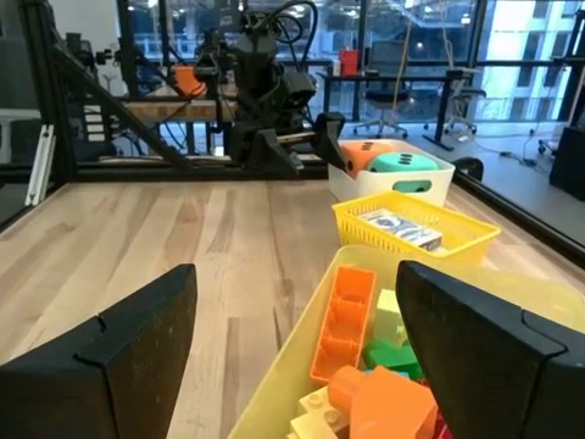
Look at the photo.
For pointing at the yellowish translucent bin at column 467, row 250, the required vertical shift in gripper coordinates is down.
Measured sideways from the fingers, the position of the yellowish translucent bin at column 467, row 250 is 185 millimeters right.
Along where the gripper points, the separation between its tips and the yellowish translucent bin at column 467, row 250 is 260 millimeters.
